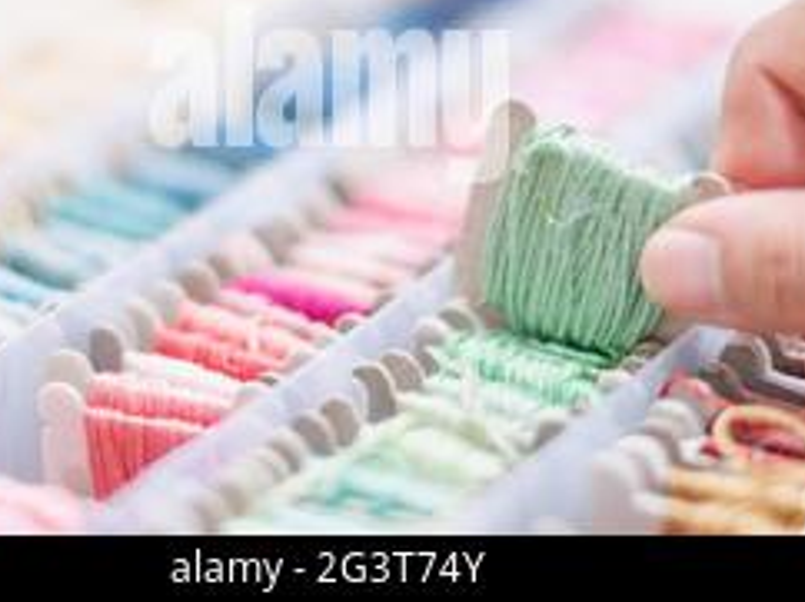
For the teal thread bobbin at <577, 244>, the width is three centimetres.
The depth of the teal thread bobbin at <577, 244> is sixty-three centimetres.
